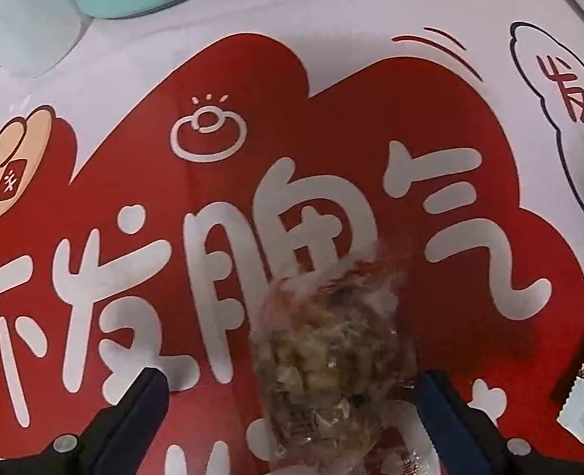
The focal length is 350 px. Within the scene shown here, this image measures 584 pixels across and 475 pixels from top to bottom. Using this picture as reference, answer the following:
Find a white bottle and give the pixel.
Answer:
(2,21)

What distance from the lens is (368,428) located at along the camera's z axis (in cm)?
9.0

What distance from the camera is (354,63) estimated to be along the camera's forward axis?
0.125 m

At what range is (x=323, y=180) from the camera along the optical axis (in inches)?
4.40

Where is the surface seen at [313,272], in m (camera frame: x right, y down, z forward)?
(0.006, 0.010, 0.104)

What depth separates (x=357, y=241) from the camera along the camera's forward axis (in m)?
0.106

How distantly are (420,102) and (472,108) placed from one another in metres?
0.023

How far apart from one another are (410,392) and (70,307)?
11.9 cm

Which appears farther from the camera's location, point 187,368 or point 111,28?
point 111,28

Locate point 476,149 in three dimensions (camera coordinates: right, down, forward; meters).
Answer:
(0.068, -0.035, 0.114)

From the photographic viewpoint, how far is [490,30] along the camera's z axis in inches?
5.19

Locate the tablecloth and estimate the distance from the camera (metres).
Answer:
(346, 38), 0.129 metres

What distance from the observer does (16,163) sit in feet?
0.400

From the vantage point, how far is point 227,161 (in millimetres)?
115

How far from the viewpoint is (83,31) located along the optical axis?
142mm

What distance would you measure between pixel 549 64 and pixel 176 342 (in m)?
0.212

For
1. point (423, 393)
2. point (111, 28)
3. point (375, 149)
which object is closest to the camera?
point (423, 393)

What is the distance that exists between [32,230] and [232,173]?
0.283ft

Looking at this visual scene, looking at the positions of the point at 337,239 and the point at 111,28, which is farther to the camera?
the point at 111,28
